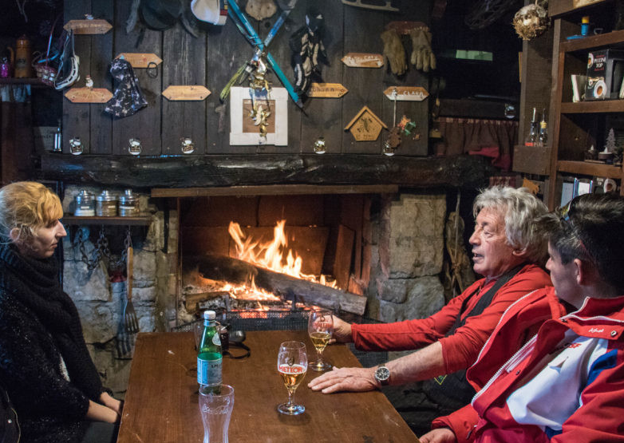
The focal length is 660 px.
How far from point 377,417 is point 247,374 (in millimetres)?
598

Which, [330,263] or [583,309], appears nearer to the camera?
[583,309]

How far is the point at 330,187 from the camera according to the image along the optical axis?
16.1ft

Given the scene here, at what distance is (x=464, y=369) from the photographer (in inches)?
114

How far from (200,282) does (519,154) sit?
274 cm

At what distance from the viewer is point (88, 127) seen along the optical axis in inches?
183

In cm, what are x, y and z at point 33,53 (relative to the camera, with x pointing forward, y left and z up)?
(499, 211, 127)

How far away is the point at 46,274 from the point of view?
279 centimetres

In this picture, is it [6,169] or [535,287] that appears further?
[6,169]

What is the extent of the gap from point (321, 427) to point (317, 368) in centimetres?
54

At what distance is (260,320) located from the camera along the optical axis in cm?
499

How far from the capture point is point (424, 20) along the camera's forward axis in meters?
5.04

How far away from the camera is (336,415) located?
226 cm

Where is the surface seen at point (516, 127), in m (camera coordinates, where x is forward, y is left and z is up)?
(5.51, -1.69, 0.78)

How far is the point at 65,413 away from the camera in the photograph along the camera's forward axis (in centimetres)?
267

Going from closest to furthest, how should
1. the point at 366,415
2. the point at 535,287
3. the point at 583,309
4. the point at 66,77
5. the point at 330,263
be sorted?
the point at 583,309 < the point at 366,415 < the point at 535,287 < the point at 66,77 < the point at 330,263

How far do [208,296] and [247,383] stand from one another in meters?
2.77

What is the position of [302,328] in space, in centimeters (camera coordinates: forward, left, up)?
(505, 7, -82)

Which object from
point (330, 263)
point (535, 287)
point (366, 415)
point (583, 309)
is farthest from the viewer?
point (330, 263)

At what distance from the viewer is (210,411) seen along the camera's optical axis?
1922 mm

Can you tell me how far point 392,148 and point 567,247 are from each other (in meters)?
3.14

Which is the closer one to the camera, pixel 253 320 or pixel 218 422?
pixel 218 422

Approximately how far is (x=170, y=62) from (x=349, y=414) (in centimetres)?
321
